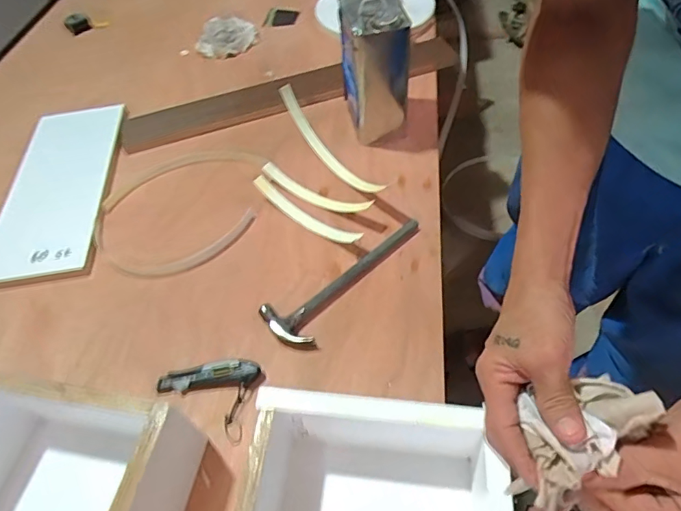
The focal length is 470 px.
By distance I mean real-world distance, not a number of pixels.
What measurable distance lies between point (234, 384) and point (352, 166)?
473 millimetres

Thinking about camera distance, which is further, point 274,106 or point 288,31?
point 288,31

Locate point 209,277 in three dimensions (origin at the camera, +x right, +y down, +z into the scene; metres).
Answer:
(-0.221, 0.037, 0.793)

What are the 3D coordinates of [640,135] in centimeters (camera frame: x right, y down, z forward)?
(27.5, -11.0, 42.9)

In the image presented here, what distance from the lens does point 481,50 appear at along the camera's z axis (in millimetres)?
1869

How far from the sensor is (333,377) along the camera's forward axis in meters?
0.672

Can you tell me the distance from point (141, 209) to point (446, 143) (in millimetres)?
1012

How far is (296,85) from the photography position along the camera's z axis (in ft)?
3.475

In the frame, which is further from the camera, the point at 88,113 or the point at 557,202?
the point at 88,113

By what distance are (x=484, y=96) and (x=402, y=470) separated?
4.570ft

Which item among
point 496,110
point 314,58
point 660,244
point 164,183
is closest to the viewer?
point 660,244

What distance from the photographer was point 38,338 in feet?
2.349

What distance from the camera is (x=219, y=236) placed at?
828mm

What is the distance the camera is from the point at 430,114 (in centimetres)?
102.0

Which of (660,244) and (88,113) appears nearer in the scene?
(660,244)

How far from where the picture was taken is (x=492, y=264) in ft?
2.602

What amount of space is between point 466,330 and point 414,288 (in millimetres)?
451

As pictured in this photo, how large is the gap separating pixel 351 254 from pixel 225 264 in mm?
219

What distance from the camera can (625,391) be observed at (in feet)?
1.042

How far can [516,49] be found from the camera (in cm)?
173.9

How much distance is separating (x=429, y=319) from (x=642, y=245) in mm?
314

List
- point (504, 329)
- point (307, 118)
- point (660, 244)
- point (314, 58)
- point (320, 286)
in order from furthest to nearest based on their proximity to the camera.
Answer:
point (314, 58), point (307, 118), point (320, 286), point (660, 244), point (504, 329)

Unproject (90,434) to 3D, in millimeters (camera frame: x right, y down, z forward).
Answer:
(-326, 234, 611)
